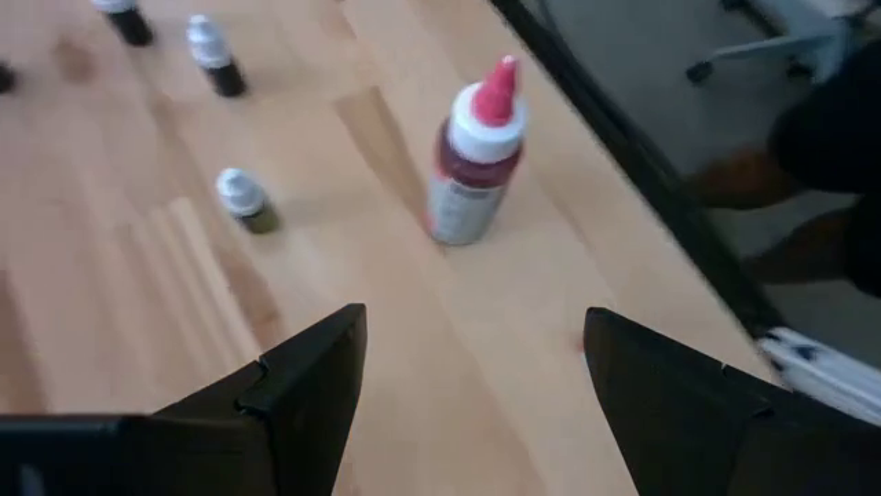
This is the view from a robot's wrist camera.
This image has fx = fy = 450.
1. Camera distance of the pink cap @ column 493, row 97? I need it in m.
0.15 m, roughly.
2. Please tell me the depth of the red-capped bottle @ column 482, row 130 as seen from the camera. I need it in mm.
Somewhere near 157 mm.
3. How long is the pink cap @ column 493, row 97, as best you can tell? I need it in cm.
About 2 cm.
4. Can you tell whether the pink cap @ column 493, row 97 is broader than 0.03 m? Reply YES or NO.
NO
